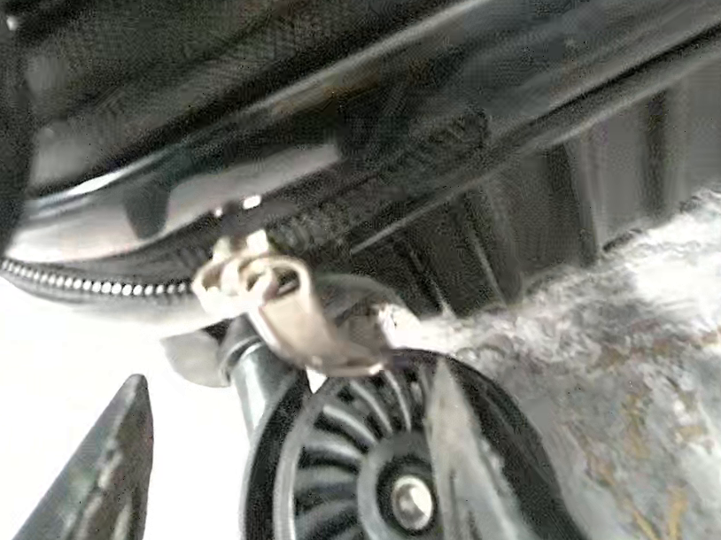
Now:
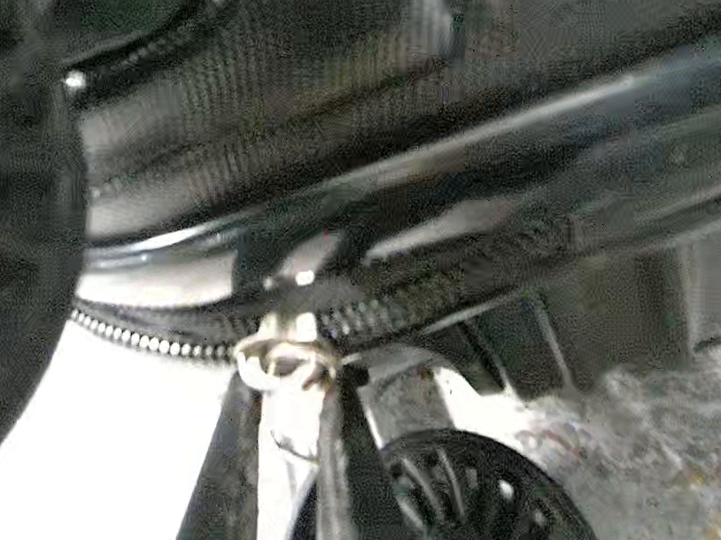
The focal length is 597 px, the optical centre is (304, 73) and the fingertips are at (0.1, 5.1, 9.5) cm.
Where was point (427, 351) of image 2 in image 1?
[367, 280]
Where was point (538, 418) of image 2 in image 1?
[475, 333]
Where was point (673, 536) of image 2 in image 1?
[598, 413]
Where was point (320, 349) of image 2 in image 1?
[273, 257]
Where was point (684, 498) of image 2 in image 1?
[605, 379]
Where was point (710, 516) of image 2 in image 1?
[628, 390]
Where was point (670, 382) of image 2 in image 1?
[587, 282]
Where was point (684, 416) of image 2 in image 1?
[600, 309]
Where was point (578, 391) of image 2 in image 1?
[508, 303]
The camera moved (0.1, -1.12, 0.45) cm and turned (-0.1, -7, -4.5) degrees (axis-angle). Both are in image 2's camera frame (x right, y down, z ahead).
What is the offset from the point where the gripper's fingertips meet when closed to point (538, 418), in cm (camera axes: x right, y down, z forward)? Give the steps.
Match in image 1: (475, 333)
Lens distortion: small, but non-square pixels can throw off triangulation
Depth: about 14.7 cm
Right of the camera: about 5.8 cm
Down from the camera: about 7.9 cm
From the fingertips = (right, down, depth) - fingertips = (5.8, 7.9, 14.7) - (0.1, 5.1, 9.5) = (5.7, 2.8, 5.2) cm
Between the fingers? no
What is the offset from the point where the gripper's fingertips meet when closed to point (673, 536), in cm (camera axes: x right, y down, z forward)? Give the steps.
Match in image 1: (598, 413)
Lens distortion: small
Corrected for the turn = (598, 413) rotated by (0.1, 7, 4.5) degrees = (664, 462)
Disparity in y = 462 - 536 = -74 px
Pixels from centre = 462 - 73 = 389 px
Depth = (focal length * move down - pixels from centre * move ahead) / disparity = (597 * (-1.12) - 389 * 0.45) / (-74) = (-668.64 - 175.05) / (-74) = -843.69 / (-74) = 11.4 cm
Right of the camera: about 7.1 cm
Down from the camera: about 8.3 cm
From the fingertips = (right, down, depth) - fingertips = (7.1, 8.3, 11.4) - (0.1, 5.1, 9.5) = (7.0, 3.2, 1.9) cm
Between the fingers? no
